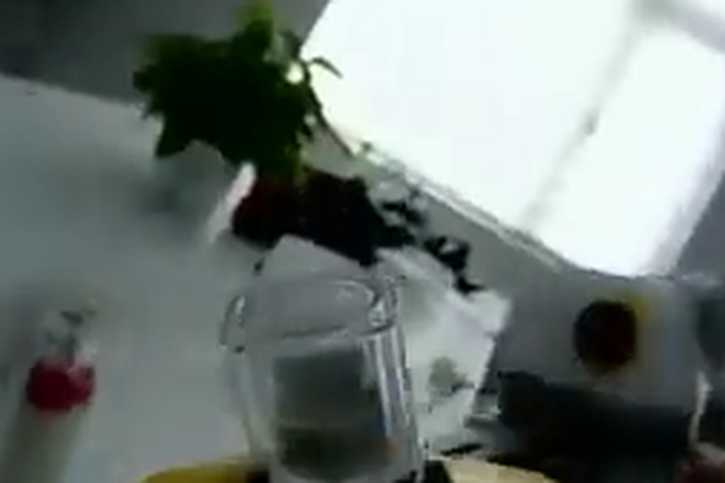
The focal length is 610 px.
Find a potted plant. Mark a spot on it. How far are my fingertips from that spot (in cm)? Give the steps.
Where the fingertips would meet: pixel (315, 436), depth ≈ 12.4 cm
Potted plant: pixel (231, 99), depth ≈ 97.9 cm
Forward = object depth - fingertip depth = 97.9 - 12.4 = 85.5 cm
Right of the fingertips ≈ -15.4 cm
Down from the fingertips ≈ -21.8 cm
Straight-line distance = sqrt(forward^2 + right^2 + down^2) = sqrt(85.5^2 + (-15.4)^2 + (-21.8)^2) = 89.6 cm
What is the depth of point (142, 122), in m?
1.502
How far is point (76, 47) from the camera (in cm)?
275.7
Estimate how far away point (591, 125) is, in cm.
213.8
